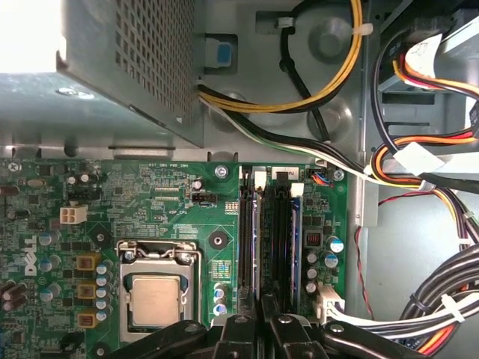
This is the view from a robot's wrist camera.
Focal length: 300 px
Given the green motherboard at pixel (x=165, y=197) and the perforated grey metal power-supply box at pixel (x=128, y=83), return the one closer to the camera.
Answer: the perforated grey metal power-supply box
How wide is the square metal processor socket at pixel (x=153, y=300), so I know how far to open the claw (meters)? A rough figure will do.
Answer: 0.03 m
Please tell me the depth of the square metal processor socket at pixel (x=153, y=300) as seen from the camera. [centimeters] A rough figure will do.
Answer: 18 cm
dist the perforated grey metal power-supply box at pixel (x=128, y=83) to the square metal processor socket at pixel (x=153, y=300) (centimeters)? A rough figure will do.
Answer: 15 cm
